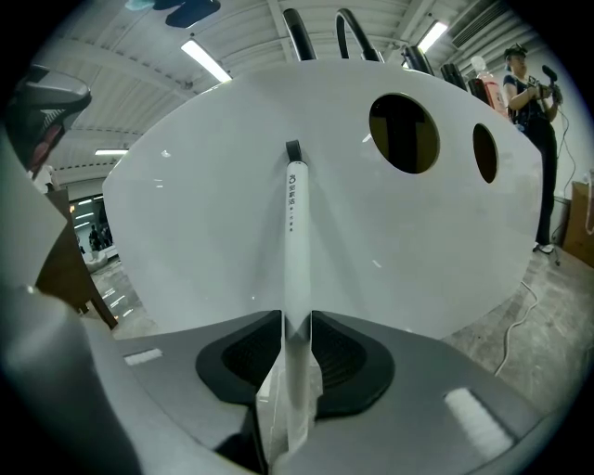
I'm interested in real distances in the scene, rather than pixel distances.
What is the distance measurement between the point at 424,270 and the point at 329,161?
192mm

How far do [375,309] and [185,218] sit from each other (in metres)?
0.294

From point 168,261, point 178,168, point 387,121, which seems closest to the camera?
point 387,121

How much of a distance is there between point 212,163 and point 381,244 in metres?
0.224

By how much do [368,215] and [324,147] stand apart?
0.088 meters

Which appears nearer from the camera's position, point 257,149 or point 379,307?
point 257,149

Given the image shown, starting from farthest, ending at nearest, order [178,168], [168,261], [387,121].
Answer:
[168,261] > [178,168] > [387,121]

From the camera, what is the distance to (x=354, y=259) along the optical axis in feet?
0.520

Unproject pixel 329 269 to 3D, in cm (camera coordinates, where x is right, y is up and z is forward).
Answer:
(3.8, -3.6, 16.4)

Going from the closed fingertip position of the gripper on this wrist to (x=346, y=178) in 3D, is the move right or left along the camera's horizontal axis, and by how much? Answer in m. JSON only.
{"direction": "right", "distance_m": 0.059}

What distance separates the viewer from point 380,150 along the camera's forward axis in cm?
12.8

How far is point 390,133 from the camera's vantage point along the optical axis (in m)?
0.120

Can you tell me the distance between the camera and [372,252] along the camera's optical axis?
15.5 centimetres

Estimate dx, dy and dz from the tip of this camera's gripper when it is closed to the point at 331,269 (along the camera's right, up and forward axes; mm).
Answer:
(48, 17, 57)

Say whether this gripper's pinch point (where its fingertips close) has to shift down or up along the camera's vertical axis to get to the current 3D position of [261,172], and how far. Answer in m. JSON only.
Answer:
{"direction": "up", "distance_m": 0.124}

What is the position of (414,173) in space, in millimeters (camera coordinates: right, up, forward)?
(140, 79, 129)

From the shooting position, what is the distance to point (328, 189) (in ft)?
0.464

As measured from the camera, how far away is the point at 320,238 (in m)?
0.155

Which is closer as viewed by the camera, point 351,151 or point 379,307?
point 351,151

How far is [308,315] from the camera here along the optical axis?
0.103 metres

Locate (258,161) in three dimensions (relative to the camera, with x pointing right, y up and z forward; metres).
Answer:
(-0.042, 0.085, 0.137)

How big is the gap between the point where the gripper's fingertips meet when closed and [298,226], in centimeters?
6.4

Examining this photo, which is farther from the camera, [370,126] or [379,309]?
[379,309]

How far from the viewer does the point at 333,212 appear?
147 millimetres

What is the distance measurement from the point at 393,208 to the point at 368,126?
95mm

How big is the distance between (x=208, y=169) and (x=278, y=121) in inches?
3.88

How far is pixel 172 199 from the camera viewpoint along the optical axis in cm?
15.4
